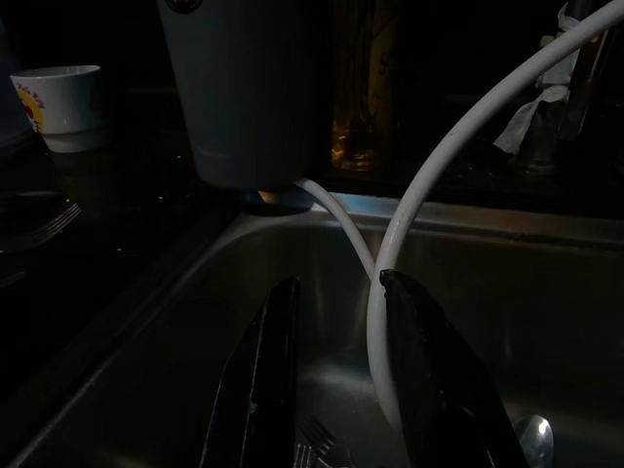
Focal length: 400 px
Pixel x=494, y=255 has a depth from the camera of 0.310m.
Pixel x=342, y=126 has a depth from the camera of 0.348m.
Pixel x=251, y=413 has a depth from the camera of 0.064m.
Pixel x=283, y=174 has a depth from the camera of 0.338m.
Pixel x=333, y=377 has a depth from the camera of 0.378m.
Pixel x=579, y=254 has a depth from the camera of 0.294m.
